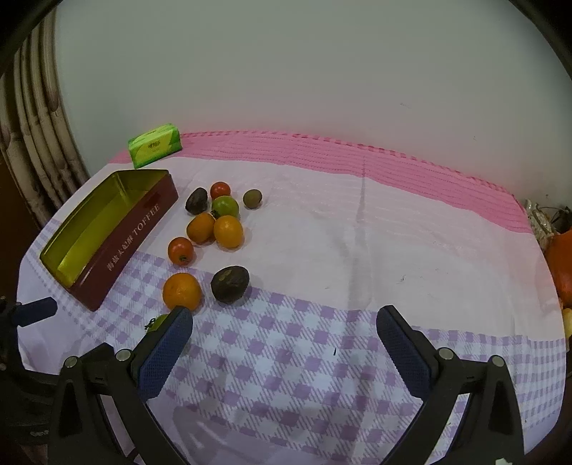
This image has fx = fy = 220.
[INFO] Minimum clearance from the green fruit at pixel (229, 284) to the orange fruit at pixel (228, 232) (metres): 0.039
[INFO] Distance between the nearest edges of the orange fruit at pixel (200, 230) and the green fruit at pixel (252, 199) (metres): 0.055
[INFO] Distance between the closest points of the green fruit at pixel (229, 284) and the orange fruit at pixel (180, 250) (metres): 0.045
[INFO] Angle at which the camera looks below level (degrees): 46
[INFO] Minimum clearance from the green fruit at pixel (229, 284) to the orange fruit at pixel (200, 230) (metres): 0.057
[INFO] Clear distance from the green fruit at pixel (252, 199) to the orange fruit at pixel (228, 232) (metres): 0.048
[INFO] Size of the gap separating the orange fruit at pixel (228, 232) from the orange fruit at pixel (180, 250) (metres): 0.028
